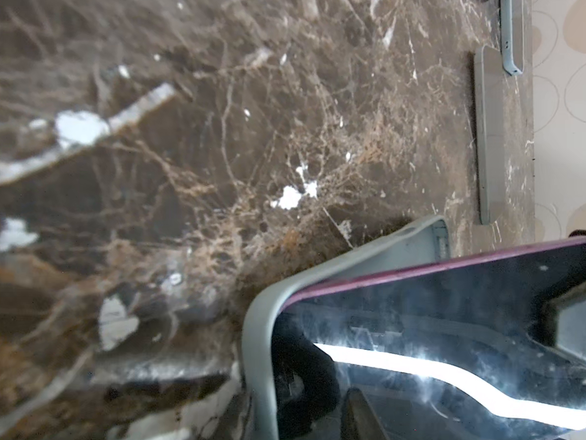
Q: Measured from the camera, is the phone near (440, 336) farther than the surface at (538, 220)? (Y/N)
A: N
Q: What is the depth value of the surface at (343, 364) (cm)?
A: 10.1
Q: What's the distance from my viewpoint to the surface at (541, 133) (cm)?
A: 60.8
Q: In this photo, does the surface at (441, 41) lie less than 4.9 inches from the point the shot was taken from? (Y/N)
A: N
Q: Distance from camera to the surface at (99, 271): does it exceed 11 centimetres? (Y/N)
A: N
